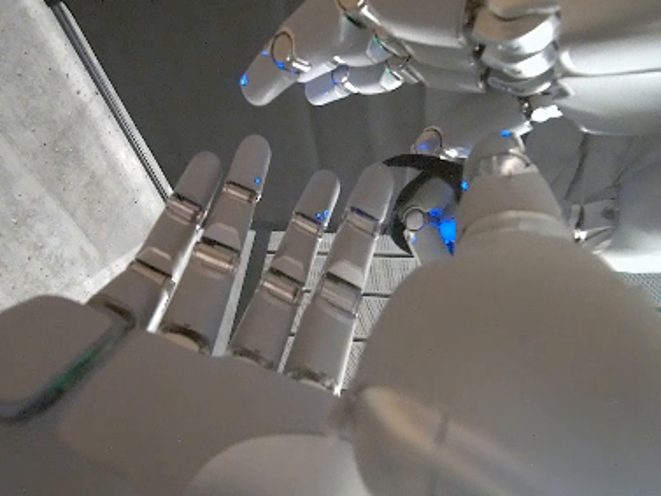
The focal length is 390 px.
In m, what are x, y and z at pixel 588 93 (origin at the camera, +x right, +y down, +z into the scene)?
(0.071, -0.040, 0.125)

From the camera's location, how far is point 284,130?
773 millimetres

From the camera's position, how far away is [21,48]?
596mm

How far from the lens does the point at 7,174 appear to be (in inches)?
22.36

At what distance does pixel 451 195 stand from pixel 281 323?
4.10 inches

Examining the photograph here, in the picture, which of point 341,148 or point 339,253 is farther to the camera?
point 341,148

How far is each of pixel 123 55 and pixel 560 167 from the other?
2.643 ft

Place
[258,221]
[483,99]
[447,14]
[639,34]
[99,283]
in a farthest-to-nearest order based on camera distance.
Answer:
[258,221], [99,283], [483,99], [447,14], [639,34]

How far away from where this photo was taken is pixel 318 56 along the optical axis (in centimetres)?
14.4

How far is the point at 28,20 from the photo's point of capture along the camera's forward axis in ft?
1.996

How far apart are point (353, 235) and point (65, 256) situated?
757 mm

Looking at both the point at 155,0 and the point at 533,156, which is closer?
the point at 155,0

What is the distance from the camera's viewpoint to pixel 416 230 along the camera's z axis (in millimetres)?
191

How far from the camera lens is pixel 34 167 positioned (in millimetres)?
618

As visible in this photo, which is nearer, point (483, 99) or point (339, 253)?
point (339, 253)

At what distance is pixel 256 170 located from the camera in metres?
0.151

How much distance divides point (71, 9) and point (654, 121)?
32.12 inches

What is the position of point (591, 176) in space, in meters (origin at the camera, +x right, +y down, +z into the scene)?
(0.449, -0.113, 0.771)

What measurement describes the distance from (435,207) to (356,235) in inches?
2.55

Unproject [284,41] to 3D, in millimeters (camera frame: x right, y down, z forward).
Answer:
(-18, -70, 146)

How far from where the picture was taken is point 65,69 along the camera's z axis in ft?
2.251

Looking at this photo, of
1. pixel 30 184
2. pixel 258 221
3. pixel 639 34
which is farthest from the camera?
pixel 258 221
